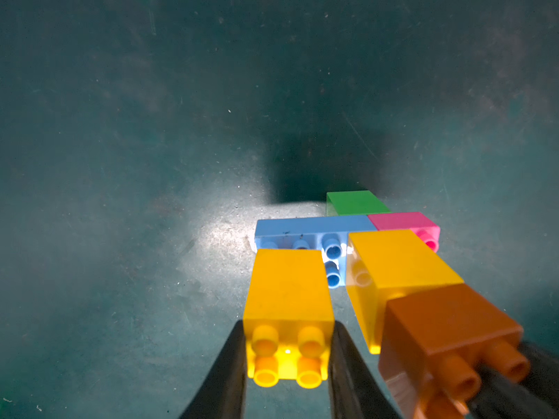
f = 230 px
Q1. Camera's view: is rightward or leftward the way to push the pink brick at (414, 221) so it ends up touching the yellow brick at (288, 315)?
A1. leftward

Q2. Measuring in pixels up from the bottom edge of the photo, is the yellow brick at (288, 315) at a greater height than the pink brick at (414, 221)?
A2. no

Q3. Would the pink brick at (414, 221) have a smaller row number than the yellow brick at (288, 315) in an image array where row 0 is the top?
A3. yes

Q4. Shifting my gaze from the yellow brick at (288, 315) to the pink brick at (414, 221) in this shot, do my eyes move right or left?
A4. right

